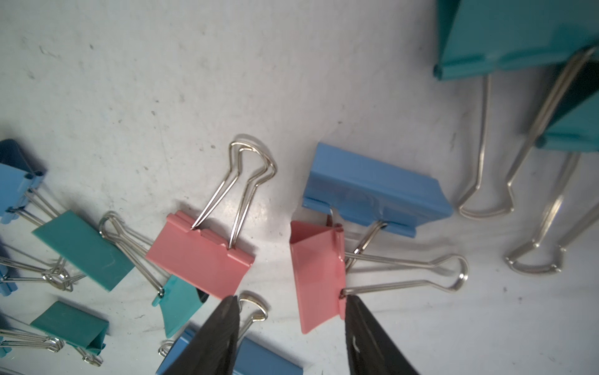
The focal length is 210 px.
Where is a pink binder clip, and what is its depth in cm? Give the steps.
Pixel: (317, 242)
Edges: (294, 278), (461, 255)
Size in pixels = sqrt((461 - 294)^2 + (278 - 255)^2) = 169 px
Actual size: about 7.9 cm
Distance = focal length * actual size / size in pixels = 210 * 7.9 / 169 = 9.8 cm
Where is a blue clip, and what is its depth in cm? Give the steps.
Pixel: (373, 192)
Edges: (309, 174), (447, 217)
Size in pixels = sqrt((447 - 309)^2 + (217 - 174)^2) = 145 px
Actual size: about 5.4 cm
Distance = focal length * actual size / size in pixels = 210 * 5.4 / 145 = 7.8 cm
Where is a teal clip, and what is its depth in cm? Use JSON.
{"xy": [69, 324], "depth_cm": 17.1}
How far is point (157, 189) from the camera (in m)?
0.11
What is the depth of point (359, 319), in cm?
7.9
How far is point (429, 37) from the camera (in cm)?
6.9
